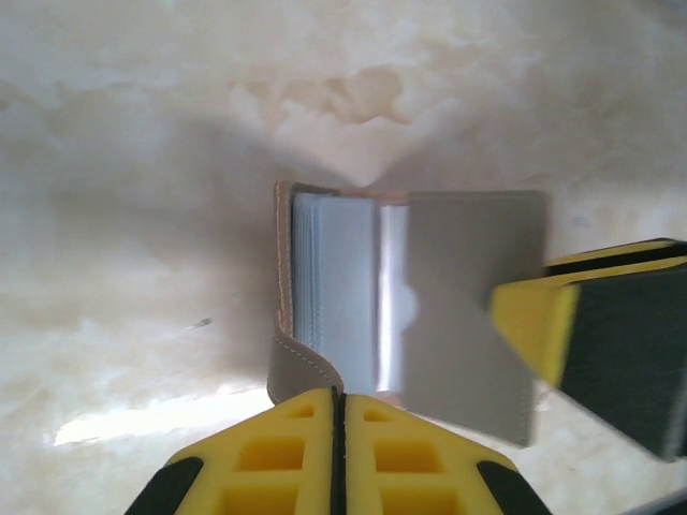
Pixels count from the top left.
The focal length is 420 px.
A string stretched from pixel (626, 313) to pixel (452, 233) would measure 7 centimetres.
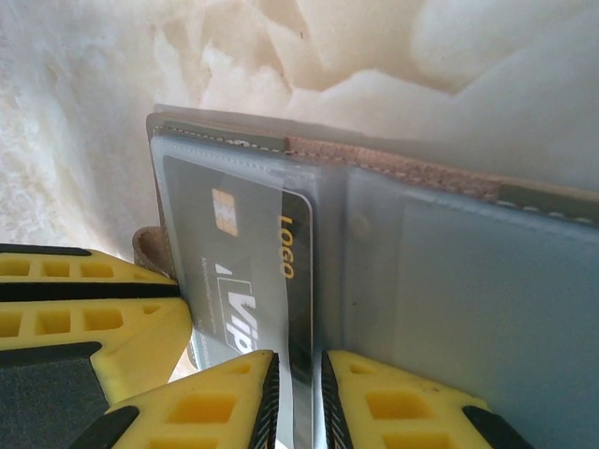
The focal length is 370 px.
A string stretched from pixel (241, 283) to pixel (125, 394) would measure 4 centimetres.
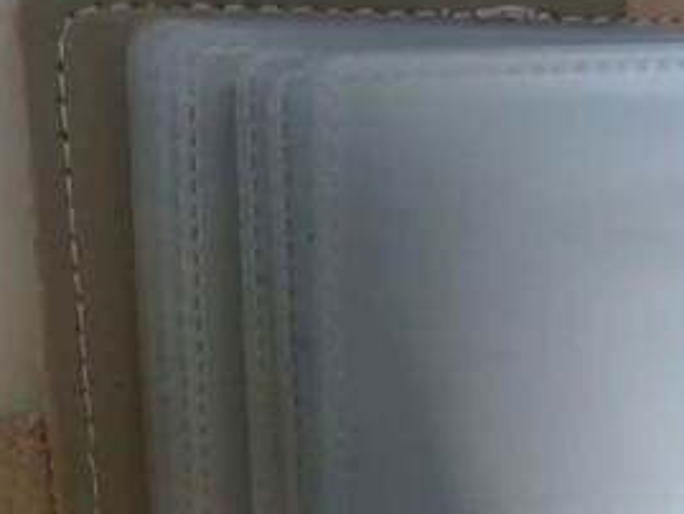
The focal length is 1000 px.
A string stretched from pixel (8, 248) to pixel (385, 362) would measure 4 centimetres.
